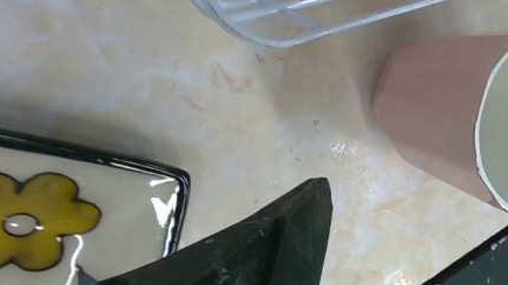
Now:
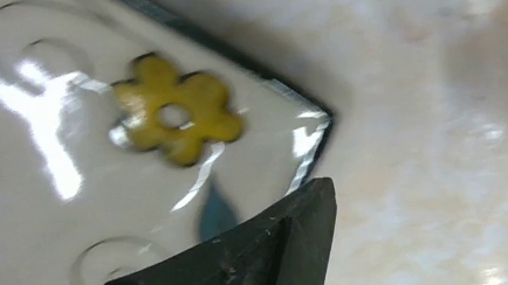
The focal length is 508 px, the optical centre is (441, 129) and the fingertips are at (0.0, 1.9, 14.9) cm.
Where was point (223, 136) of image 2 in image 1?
[80, 227]
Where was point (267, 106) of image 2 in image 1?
[117, 186]
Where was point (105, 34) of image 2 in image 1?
out of view
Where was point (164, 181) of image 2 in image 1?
out of view
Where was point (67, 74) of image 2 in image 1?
out of view
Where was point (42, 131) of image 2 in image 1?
out of view
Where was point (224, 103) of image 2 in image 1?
[72, 196]
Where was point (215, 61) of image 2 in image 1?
[51, 160]
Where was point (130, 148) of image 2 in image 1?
out of view
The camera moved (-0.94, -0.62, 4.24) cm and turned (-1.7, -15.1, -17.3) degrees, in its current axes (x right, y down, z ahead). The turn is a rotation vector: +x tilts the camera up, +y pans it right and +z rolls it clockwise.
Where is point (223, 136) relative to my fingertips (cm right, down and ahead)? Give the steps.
In image 1: (80, 227)
Lens distortion: small, but the shift is too small to rely on once the turn is undone
Estimated depth ≈ 20.4 cm
Right of the camera = (x - centre x) * depth / focal length = (223 - 441) * 20.4 / 508 = -8.8 cm
Down from the camera = (y - centre y) * depth / focal length = (136 - 129) * 20.4 / 508 = 0.3 cm
From the fingertips = (right, down, depth) - fingertips = (-8.8, 0.3, 20.4) - (0.0, 1.9, 14.9) = (-8.8, -1.6, 5.5) cm
Would the fingertips close on that exact spot? no
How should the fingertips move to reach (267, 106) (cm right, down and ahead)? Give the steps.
In image 1: (117, 186)
Lens distortion: small, but the shift is too small to rely on once the turn is undone
Estimated depth ≈ 20.2 cm
Right of the camera = (x - centre x) * depth / focal length = (267 - 441) * 20.2 / 508 = -6.9 cm
Down from the camera = (y - centre y) * depth / focal length = (106 - 129) * 20.2 / 508 = -0.9 cm
From the fingertips = (right, down, depth) - fingertips = (-6.9, -0.9, 20.2) - (0.0, 1.9, 14.9) = (-6.9, -2.8, 5.3) cm
Would the fingertips close on that exact spot? no
